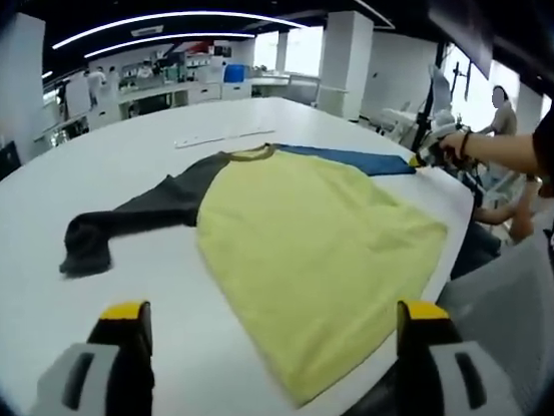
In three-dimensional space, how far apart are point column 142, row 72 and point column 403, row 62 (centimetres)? Looks like 650.5 cm.
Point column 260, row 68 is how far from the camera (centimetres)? I'd estimate 492.8 cm.
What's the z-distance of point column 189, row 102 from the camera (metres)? It's roughly 2.031 m from the lens.
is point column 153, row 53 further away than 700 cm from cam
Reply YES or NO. NO
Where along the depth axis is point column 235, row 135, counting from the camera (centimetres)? I'd estimate 56.4 cm.
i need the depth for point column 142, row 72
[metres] The camera is 3.969 m from point column 142, row 72.
